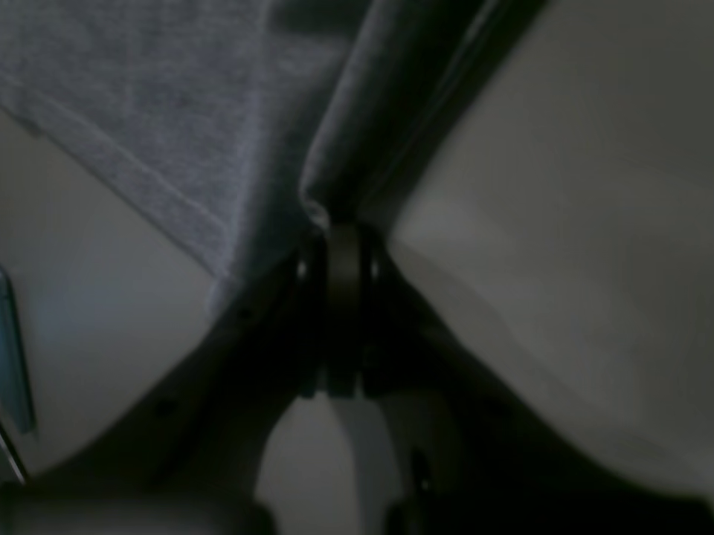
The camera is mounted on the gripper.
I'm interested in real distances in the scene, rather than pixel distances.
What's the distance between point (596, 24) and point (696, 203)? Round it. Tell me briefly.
Somewhere around 0.04 m.

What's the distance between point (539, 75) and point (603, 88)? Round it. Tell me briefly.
Somewhere around 0.01 m.

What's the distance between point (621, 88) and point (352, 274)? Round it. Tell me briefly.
Somewhere around 0.06 m.

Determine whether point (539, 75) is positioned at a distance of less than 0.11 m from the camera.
Yes

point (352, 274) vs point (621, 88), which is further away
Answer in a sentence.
It would be point (352, 274).

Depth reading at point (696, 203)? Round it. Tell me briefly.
0.07 m.

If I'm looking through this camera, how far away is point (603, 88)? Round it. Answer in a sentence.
Point (603, 88) sits about 0.07 m away.

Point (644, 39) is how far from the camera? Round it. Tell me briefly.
0.07 m from the camera.

